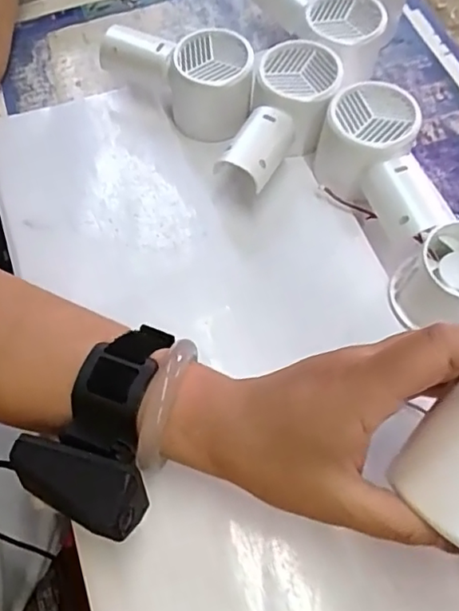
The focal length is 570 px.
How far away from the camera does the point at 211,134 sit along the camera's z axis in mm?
422

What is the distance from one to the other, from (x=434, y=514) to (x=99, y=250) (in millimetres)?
254

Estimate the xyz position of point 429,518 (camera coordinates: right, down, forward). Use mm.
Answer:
(78, 85, 241)

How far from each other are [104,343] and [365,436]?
5.20 inches

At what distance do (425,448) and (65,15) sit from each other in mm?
449

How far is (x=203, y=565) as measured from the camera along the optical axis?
11.82 inches

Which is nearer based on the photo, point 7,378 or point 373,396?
point 373,396

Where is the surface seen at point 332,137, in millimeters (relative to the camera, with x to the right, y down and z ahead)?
(64, -109, 380)

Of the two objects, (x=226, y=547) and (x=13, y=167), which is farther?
(x=13, y=167)

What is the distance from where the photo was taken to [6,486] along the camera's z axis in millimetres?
489

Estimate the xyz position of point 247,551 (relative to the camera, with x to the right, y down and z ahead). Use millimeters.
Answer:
(7, 130, 306)

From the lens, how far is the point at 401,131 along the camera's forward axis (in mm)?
371

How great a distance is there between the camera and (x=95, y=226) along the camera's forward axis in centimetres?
39.1

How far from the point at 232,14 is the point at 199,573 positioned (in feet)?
1.420

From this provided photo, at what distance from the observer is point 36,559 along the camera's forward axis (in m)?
0.494

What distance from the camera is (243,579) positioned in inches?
11.82

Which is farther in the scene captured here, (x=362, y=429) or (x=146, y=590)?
(x=146, y=590)

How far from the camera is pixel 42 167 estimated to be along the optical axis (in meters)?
0.406

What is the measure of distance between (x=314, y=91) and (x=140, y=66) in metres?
0.130

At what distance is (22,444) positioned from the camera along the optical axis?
281 mm

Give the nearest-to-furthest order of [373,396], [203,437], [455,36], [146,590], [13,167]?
[373,396] → [203,437] → [146,590] → [13,167] → [455,36]

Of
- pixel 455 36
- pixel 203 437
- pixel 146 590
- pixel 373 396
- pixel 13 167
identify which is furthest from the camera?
pixel 455 36

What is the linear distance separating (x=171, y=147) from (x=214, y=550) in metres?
0.278
